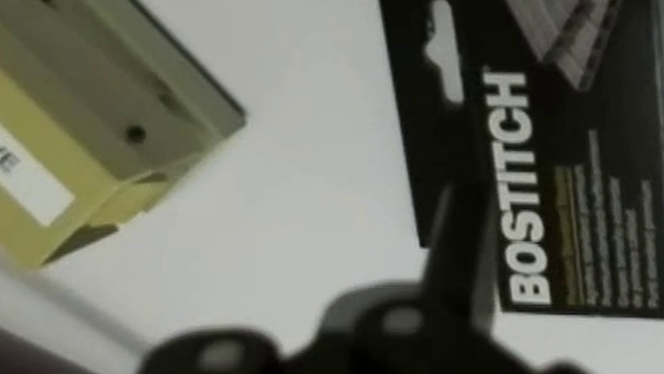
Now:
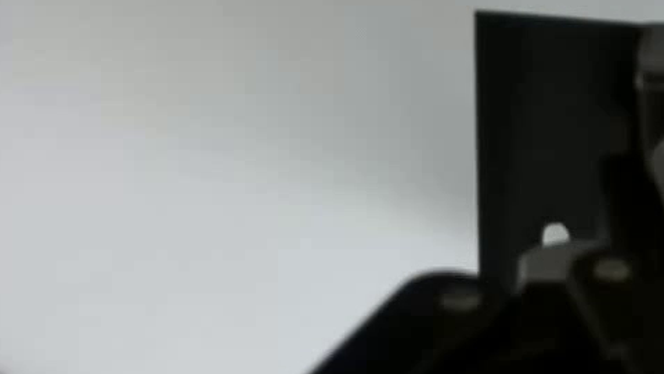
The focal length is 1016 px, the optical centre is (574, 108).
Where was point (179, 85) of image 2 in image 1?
hidden
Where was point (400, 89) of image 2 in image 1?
out of view
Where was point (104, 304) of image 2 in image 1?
out of view
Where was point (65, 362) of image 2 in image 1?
out of view
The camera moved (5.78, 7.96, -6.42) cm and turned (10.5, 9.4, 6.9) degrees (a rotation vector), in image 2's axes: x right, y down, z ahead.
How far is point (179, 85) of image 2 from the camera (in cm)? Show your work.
In image 1: hidden, so can't triangulate
Estimated depth ≈ 31.4 cm
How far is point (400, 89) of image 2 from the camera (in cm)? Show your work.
In image 1: out of view, so can't triangulate
Estimated depth ≈ 31.1 cm
